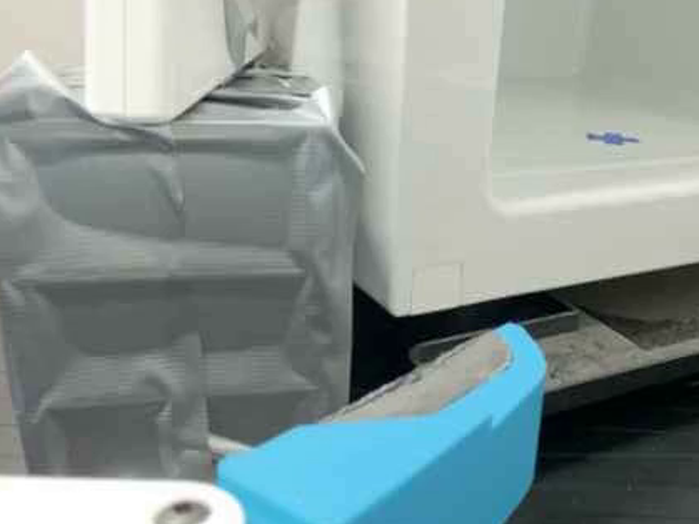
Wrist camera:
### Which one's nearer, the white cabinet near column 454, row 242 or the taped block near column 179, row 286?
The taped block.

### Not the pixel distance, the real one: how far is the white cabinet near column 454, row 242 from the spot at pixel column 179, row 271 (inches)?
3.4 in.

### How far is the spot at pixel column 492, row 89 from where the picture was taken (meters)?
0.216 m.

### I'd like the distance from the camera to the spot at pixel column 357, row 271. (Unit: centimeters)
24.1 cm.

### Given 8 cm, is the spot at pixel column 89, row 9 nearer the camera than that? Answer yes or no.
No.

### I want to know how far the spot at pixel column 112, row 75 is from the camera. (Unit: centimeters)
16.9 cm.

